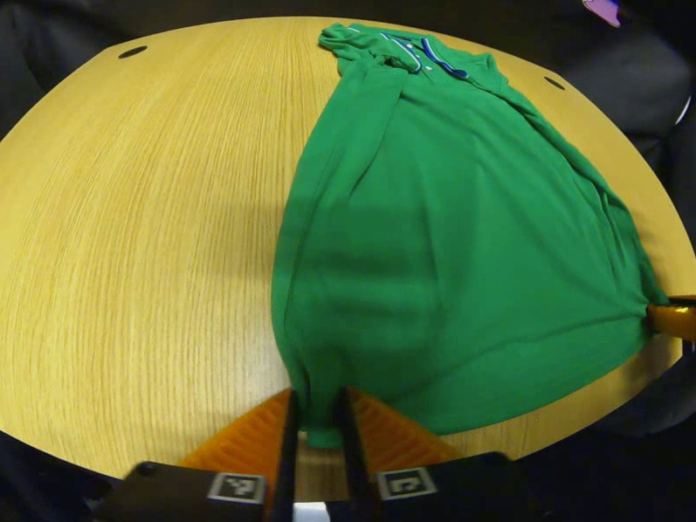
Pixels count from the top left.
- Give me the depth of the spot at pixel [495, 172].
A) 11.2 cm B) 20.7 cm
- B
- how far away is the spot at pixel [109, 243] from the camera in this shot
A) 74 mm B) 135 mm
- B
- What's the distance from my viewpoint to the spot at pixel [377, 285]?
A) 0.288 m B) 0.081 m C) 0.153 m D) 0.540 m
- C
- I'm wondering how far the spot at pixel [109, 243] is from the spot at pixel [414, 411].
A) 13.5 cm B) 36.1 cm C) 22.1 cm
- C
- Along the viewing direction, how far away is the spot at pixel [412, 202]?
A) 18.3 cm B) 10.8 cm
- A
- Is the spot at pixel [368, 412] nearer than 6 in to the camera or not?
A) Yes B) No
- A
